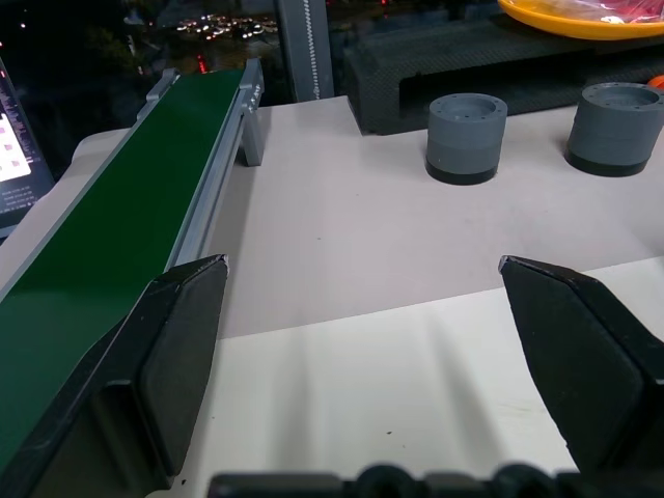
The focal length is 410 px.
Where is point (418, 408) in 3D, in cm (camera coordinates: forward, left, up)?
(19.3, -4.1, -7.6)

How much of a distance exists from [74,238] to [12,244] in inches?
7.26

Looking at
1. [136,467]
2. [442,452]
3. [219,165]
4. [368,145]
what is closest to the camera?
[136,467]

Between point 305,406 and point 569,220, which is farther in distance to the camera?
point 569,220

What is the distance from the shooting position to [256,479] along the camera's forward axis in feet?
0.166

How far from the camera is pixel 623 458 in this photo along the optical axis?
0.213ft

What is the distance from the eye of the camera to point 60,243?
8.89 inches

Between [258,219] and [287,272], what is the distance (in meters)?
0.074

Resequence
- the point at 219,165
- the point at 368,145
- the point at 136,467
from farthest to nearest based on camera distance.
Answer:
the point at 368,145 → the point at 219,165 → the point at 136,467

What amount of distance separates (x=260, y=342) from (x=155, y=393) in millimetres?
173

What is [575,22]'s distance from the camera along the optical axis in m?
0.371

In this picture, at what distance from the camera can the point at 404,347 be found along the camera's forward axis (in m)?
0.220

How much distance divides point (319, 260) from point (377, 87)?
21.2 cm

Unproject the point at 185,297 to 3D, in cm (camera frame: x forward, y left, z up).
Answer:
(7.6, 2.7, -0.9)

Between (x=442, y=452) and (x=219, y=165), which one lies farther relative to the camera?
(x=219, y=165)

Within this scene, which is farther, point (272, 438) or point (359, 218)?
point (359, 218)

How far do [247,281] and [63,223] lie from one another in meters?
0.116

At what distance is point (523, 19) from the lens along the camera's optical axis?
1.342 ft

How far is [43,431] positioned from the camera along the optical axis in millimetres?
54

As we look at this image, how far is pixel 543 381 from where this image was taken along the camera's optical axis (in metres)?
0.084

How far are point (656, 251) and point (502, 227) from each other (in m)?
0.093

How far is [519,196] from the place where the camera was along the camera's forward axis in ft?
1.052

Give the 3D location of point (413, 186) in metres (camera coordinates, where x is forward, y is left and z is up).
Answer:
(0.348, -0.068, 0.054)
